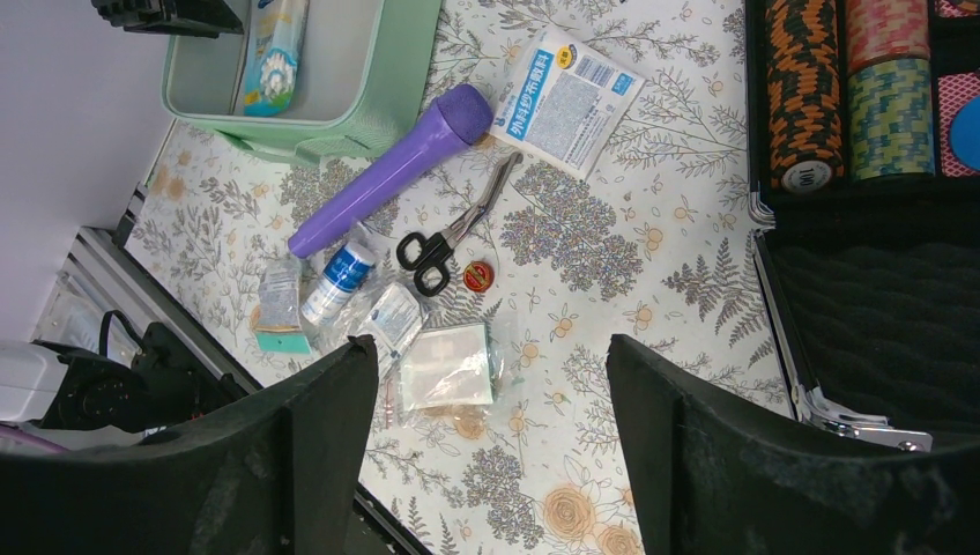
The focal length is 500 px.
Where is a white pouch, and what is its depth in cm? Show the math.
Pixel: (573, 91)
Edge pixels: (533, 154), (592, 49)
Apparent size = sqrt((592 - 533)^2 + (154 - 49)^2) = 120 px
Real size: about 9.2 cm
Depth = focal length * real size / apparent size = 500 * 9.2 / 120 = 38.3 cm
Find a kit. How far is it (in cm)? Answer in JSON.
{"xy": [862, 64], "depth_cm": 29.6}
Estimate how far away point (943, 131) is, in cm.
29.9
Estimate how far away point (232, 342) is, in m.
0.540
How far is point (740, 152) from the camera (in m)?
0.357
